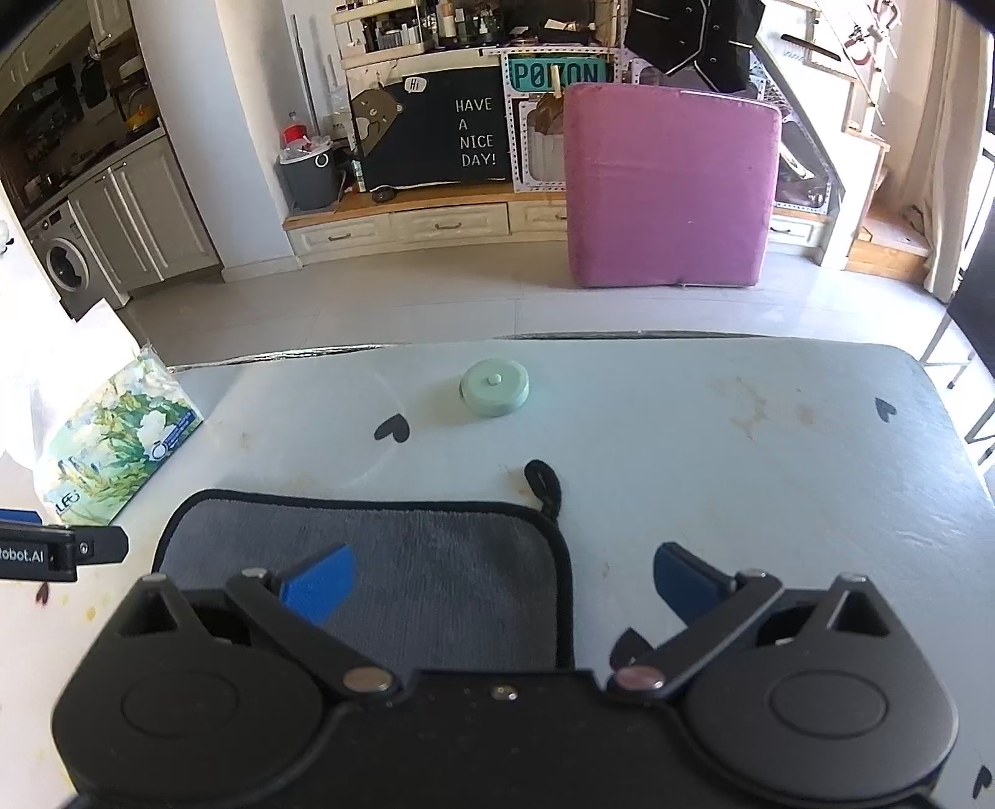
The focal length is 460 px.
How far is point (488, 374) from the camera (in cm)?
34.7
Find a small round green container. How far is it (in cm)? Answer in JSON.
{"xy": [494, 388], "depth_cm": 34.0}
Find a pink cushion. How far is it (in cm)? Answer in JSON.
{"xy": [668, 187], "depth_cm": 131.2}
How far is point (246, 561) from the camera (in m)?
0.268
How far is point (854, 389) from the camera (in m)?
0.327
